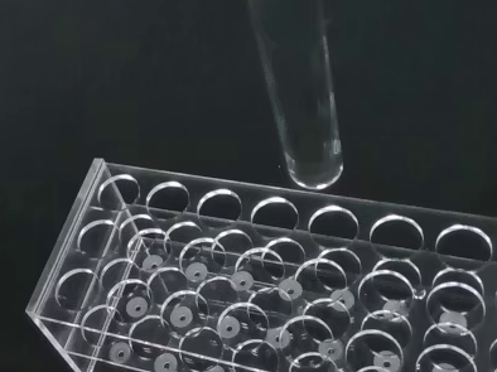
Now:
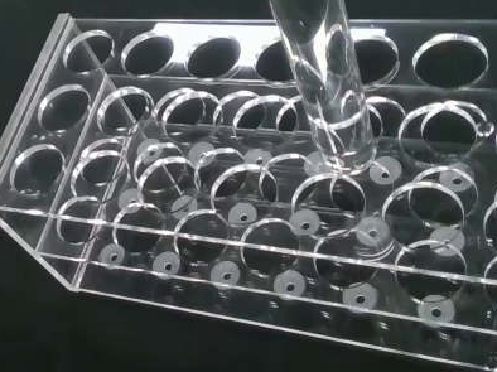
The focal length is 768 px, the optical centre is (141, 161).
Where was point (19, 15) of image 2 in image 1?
[38, 130]
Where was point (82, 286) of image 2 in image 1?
out of view
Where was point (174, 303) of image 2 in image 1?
out of view
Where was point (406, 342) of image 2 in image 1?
out of view
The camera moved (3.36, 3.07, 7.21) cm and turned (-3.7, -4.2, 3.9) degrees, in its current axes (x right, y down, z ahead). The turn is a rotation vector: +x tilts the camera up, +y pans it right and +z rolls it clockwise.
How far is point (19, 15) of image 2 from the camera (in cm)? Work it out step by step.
Match in image 1: (38, 130)
Lens distortion: small
Without the rotation = (38, 130) rotated by (3.7, 4.2, -3.9) degrees = (91, 86)
Parallax in x = 91 − 19 = 72 px
Pixels from centre = 91 − 141 = -50 px
Depth = (focal length × move right − pixels from centre × move ahead) ÷ parallax = (768 × 3.36 − (-50) × 7.21) ÷ 72 = (2580.48 − (-360.5)) ÷ 72 = 2940.98 ÷ 72 = 40.8 cm
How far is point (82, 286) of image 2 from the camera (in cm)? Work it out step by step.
Match in image 1: out of view, so can't triangulate
Estimated depth ≈ 30.4 cm
